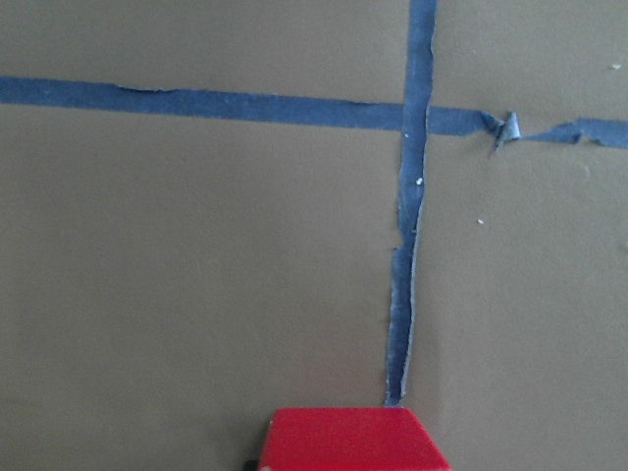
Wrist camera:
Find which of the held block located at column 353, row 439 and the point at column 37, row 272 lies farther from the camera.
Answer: The point at column 37, row 272 is further away.
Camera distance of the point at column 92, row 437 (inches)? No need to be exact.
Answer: Somewhere near 7 in.
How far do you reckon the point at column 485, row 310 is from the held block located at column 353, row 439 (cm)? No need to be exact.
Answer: Around 7 cm.
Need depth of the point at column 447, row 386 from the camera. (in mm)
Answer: About 167 mm from the camera.
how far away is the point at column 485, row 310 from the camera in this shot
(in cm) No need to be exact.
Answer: Close to 17 cm.
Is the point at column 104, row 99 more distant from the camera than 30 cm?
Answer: nope
